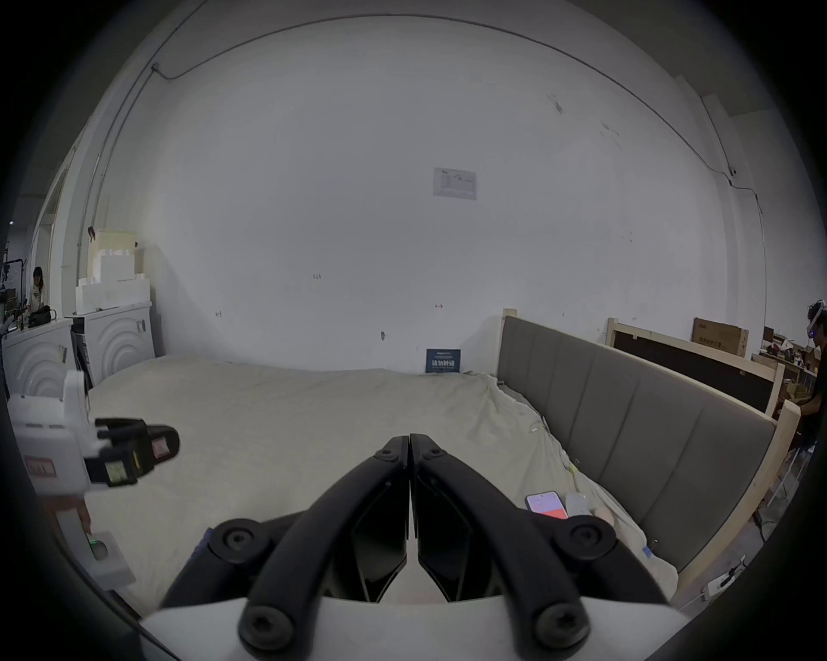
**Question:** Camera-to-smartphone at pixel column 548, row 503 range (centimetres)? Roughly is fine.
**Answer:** Depth: 38cm.

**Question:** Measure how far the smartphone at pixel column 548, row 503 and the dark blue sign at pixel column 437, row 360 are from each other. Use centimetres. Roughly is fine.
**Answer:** Close to 90cm.

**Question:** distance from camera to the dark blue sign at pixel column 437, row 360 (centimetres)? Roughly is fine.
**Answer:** Its depth is about 124cm.

